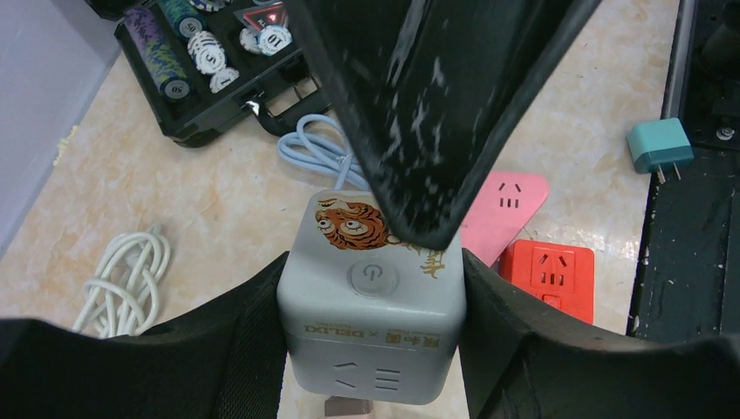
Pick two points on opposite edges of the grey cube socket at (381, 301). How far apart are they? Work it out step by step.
Physical span ≈ 5.4 cm
Edges: (280, 277), (463, 322)
Apparent span = √((463 − 280)² + (322 − 277)²) = 188 px
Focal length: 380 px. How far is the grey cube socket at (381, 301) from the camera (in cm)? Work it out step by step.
Depth = focal length × physical span / apparent span = 380 × 5.4 / 188 = 10.9 cm
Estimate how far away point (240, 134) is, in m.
0.471
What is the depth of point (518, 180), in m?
0.327
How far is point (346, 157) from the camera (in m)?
0.395
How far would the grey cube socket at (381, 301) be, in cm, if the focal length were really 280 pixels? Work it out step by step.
Depth = focal length × physical span / apparent span = 280 × 5.4 / 188 = 8.0 cm
